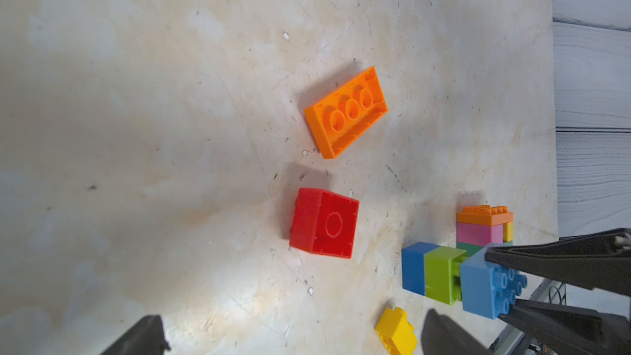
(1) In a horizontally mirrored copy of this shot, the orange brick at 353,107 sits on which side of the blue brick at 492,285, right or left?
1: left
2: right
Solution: 2
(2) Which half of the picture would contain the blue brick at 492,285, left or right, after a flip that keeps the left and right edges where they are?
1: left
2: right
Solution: 2
